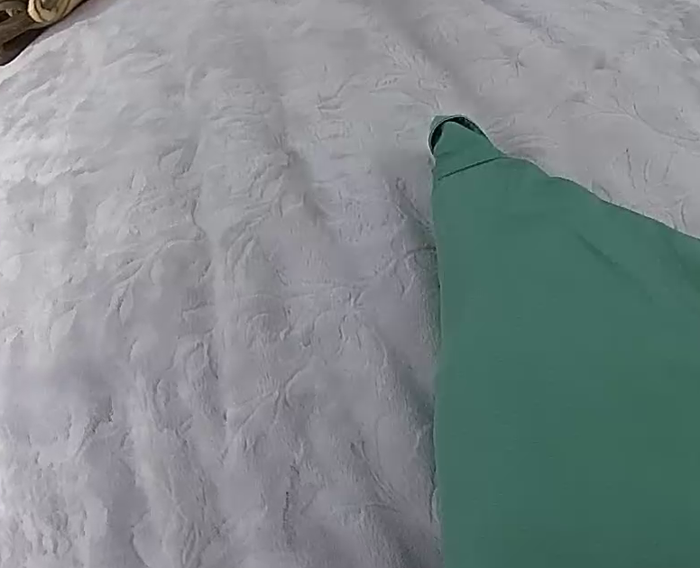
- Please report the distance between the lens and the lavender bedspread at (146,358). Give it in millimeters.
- Looks like 349 mm.
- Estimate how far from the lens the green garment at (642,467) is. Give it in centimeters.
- Close to 22.6 cm.
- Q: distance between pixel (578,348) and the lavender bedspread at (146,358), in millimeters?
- It comes to 264 mm.
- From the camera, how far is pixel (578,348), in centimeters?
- I'd say 26.3 cm.
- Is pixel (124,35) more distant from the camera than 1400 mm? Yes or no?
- No.
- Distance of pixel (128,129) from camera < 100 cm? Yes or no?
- Yes.
